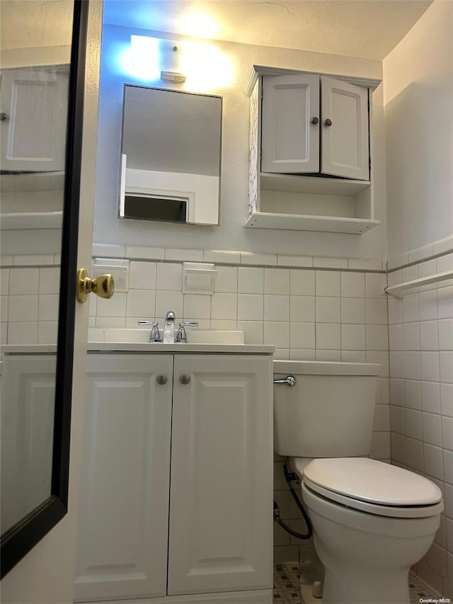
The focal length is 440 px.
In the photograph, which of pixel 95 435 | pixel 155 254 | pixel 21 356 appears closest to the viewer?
pixel 21 356

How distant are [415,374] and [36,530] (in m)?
1.63

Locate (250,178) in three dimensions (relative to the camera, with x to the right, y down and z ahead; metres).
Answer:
(0.11, -0.55, 1.97)

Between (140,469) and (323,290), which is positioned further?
(323,290)

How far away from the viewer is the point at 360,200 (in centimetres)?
203

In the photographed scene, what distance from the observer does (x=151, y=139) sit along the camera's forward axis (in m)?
1.92

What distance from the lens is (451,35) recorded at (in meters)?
1.67

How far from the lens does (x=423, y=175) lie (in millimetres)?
1824

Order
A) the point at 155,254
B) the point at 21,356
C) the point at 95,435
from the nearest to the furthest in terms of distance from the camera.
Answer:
1. the point at 21,356
2. the point at 95,435
3. the point at 155,254

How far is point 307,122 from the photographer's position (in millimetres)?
1864

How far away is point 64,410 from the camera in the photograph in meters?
0.64

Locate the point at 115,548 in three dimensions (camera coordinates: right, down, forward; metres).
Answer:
(-0.33, 0.73, 1.30)

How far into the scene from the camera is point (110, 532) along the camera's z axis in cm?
130

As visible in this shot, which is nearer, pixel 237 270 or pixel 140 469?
pixel 140 469

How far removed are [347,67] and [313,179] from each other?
0.69 m

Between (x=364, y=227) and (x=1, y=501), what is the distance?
182 centimetres

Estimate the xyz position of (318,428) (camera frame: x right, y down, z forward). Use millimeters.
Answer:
(341, 468, 1633)

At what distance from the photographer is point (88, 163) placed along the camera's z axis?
75 centimetres

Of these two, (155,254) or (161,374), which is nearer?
(161,374)

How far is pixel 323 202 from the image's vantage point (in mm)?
2061

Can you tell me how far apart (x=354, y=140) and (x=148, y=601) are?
6.18 ft

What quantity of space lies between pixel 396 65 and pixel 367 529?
6.53 ft

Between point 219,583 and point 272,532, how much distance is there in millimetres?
217
